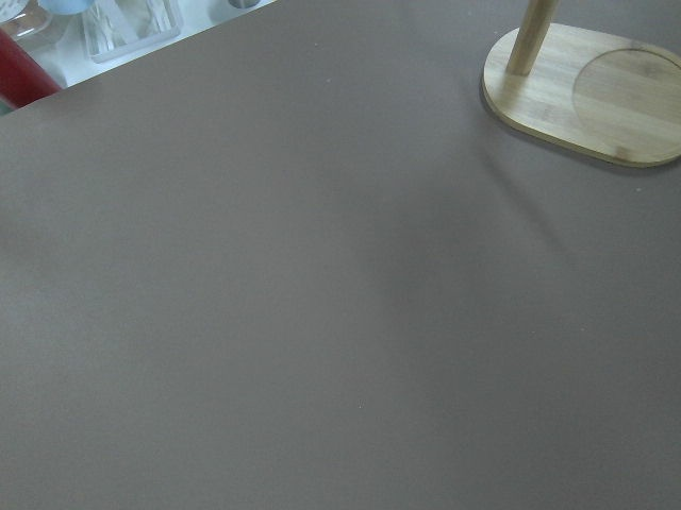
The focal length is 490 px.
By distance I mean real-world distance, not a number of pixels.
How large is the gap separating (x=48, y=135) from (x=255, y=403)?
375mm

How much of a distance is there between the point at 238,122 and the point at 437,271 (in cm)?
26.1

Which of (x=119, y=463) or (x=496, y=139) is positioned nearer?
(x=119, y=463)

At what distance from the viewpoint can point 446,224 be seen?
47.3cm

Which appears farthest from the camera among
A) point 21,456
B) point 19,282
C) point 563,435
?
point 19,282

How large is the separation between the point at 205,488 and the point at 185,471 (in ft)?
0.076

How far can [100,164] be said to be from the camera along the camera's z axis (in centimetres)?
52.6

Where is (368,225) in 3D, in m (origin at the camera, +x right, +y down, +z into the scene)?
(0.027, -0.031, 0.480)

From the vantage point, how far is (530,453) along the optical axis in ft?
1.342

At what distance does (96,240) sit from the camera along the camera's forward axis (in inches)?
19.70

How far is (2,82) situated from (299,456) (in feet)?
1.730

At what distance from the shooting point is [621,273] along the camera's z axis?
0.445 m

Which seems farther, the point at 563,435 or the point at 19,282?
the point at 19,282

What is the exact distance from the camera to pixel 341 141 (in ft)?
1.670

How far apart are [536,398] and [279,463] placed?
0.226 meters

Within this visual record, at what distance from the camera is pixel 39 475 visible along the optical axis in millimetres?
437

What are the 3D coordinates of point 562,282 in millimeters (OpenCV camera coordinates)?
(200, 22, 448)

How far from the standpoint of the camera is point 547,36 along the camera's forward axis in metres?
0.514

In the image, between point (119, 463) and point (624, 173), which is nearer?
point (119, 463)

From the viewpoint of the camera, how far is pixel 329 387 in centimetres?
43.8

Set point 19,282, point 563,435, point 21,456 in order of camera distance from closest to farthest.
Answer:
point 563,435, point 21,456, point 19,282

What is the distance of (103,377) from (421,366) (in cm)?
29.2

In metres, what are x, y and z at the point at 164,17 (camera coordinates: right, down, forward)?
(-0.251, -0.342, 0.701)
